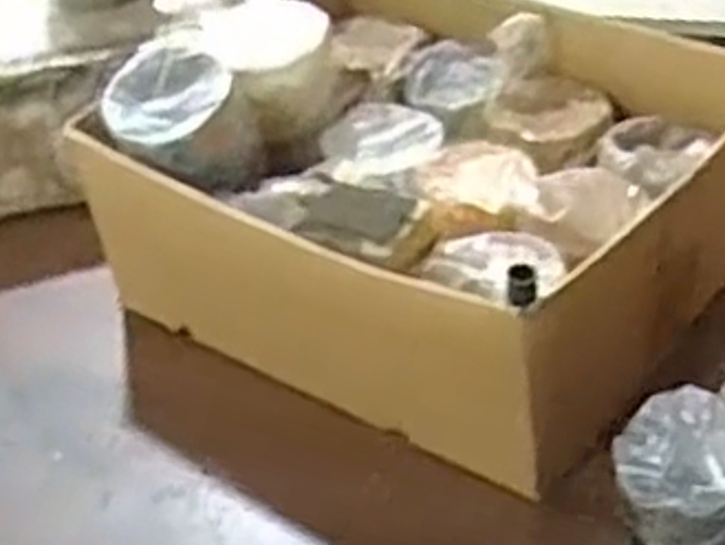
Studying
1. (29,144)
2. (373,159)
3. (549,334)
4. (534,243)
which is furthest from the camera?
(29,144)

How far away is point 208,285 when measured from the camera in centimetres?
74.3

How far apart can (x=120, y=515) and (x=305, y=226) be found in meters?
0.172

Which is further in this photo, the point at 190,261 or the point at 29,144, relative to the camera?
the point at 29,144

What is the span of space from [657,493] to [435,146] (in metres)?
0.272

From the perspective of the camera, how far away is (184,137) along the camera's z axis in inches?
27.88

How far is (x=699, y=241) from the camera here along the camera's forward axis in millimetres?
662

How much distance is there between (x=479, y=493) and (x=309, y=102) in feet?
0.800

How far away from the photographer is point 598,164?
0.727m

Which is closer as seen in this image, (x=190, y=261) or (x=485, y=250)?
(x=485, y=250)

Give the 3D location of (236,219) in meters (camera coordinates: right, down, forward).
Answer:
(-0.064, -0.027, 0.694)

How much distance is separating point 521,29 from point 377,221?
0.659 feet

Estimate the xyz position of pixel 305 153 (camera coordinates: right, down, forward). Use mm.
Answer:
(-32, -67, 762)

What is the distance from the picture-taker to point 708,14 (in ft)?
3.110

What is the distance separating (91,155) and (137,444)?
15.7 cm

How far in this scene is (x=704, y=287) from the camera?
696 millimetres

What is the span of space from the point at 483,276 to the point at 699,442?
0.426ft

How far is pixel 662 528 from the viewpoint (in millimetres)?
546

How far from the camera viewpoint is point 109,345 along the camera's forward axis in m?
0.780

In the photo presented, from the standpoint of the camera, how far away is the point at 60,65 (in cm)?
84.3

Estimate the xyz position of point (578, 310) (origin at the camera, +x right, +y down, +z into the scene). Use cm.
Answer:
(9.7, 1.7, 59.4)

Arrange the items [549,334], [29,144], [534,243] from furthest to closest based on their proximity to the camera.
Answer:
[29,144] > [534,243] > [549,334]
